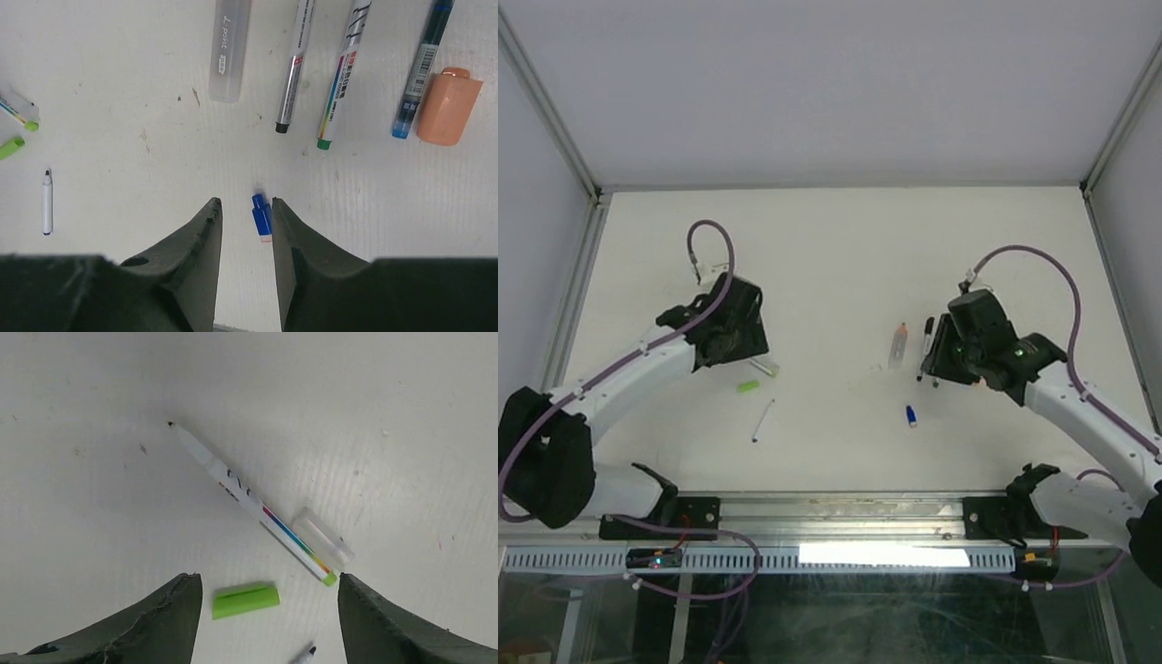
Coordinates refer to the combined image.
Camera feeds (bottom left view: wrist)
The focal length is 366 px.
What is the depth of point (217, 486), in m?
0.207
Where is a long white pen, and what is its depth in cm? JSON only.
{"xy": [249, 501], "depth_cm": 20.5}
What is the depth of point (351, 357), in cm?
19.5
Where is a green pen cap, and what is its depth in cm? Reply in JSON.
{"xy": [245, 600], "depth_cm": 21.9}
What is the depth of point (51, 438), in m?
0.191
